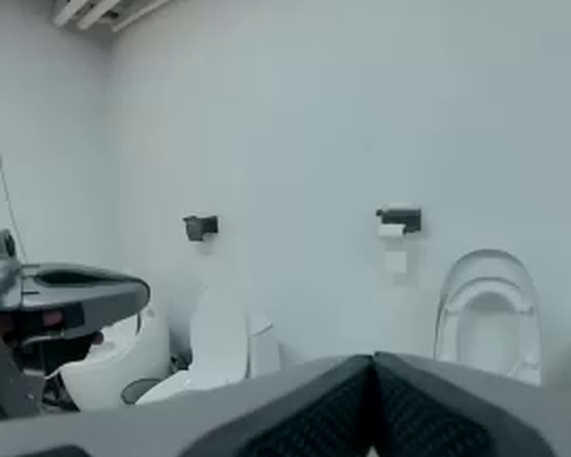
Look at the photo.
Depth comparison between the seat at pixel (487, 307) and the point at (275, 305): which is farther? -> the point at (275, 305)
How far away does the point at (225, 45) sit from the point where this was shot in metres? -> 1.62 meters
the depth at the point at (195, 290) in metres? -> 2.00 meters
